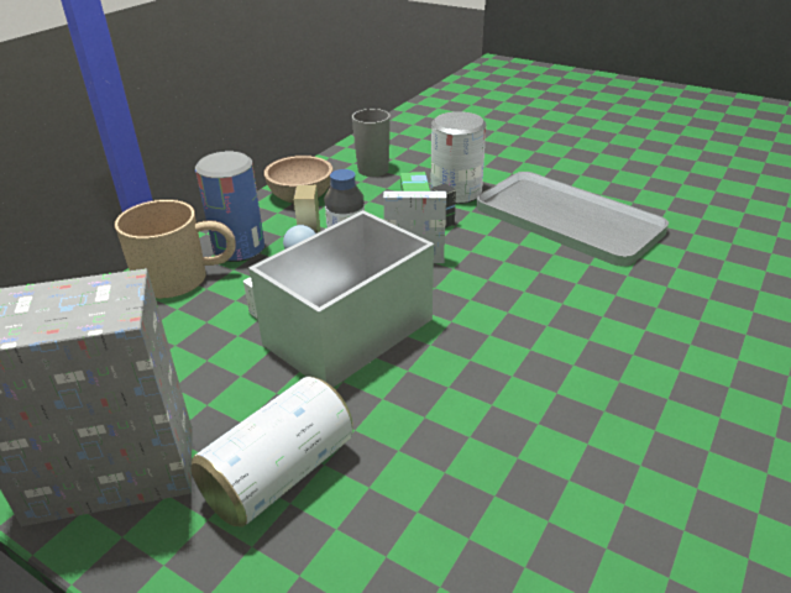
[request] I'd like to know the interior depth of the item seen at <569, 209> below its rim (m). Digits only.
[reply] 0.012
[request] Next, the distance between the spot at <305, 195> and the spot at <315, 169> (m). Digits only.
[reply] 0.176
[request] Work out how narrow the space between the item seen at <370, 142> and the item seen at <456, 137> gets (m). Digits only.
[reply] 0.083
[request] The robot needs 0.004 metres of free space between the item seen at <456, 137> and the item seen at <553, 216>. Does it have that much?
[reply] yes
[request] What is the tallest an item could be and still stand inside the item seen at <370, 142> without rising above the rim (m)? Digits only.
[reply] 0.084
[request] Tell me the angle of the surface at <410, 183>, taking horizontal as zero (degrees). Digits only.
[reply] 0
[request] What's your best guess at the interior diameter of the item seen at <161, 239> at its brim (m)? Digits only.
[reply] 0.082
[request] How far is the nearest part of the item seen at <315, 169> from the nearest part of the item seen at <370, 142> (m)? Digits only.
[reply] 0.056
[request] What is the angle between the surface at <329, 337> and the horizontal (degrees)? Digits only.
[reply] 90
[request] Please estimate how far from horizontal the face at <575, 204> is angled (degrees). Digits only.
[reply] 1
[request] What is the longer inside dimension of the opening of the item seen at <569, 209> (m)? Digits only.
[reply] 0.228
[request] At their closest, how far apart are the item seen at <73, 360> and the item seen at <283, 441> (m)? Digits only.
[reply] 0.008
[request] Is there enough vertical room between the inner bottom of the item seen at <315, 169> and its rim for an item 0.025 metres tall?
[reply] yes
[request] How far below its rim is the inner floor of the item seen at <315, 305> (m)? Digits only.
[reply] 0.093
